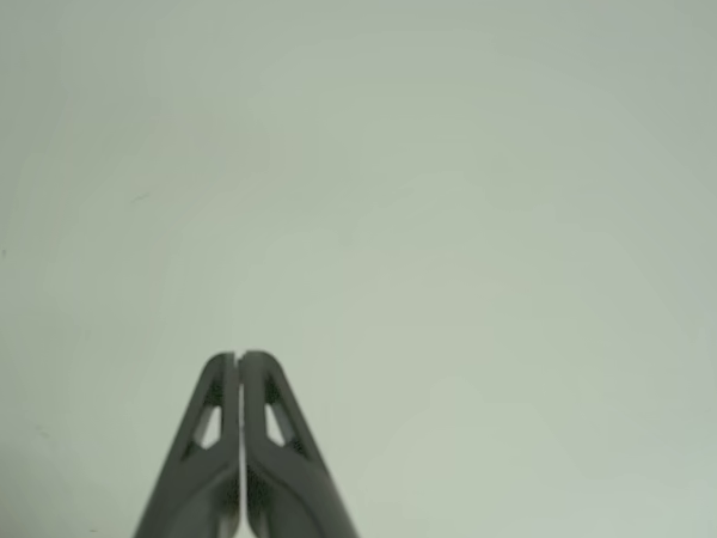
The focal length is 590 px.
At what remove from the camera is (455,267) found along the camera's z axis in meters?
0.744

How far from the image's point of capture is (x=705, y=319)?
0.818 metres

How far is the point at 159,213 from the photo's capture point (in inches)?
25.77

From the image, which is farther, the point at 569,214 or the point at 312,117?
the point at 569,214

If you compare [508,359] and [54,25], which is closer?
[54,25]

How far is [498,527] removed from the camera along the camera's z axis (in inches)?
36.53

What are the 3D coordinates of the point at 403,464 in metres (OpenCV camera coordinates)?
(0.065, 0.284, 0.855)

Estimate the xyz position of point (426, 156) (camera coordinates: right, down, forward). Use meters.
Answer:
(0.071, -0.123, 0.686)

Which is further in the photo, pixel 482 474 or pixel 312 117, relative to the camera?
pixel 482 474

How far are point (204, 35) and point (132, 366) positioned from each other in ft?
1.357

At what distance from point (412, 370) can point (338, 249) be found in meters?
0.201

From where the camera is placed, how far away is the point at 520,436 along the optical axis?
2.827 ft

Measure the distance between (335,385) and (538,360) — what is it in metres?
0.263

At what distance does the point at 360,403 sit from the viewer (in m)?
0.802

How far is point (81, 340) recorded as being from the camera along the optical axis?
27.55 inches

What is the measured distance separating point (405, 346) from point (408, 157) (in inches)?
9.52

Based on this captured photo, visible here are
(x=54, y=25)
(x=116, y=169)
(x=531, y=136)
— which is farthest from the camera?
(x=531, y=136)

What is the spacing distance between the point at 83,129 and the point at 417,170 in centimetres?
37.3

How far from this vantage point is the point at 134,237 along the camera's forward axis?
660 millimetres

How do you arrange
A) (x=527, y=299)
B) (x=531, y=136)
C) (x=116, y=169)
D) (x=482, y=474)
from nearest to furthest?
1. (x=116, y=169)
2. (x=531, y=136)
3. (x=527, y=299)
4. (x=482, y=474)

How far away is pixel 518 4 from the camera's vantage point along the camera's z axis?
64.2cm

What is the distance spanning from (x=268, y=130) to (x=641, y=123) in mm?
398

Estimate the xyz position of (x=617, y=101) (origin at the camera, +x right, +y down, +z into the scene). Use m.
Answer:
(0.266, -0.174, 0.695)
